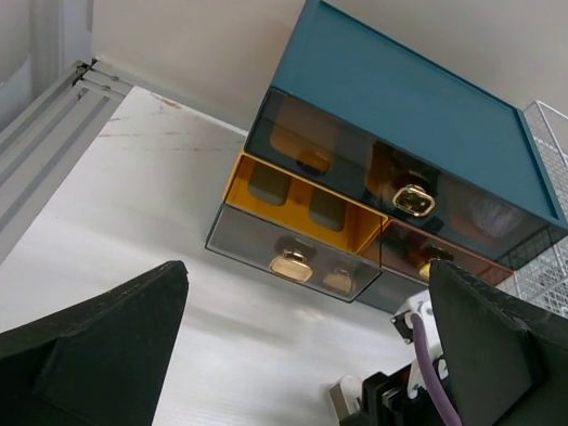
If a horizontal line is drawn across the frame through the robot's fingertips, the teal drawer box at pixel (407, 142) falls above it.
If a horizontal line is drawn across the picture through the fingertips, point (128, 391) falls below it.
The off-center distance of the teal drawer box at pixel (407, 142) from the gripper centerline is 8.5 cm to the right.
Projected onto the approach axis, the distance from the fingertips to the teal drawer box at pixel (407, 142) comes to 22.0 cm.
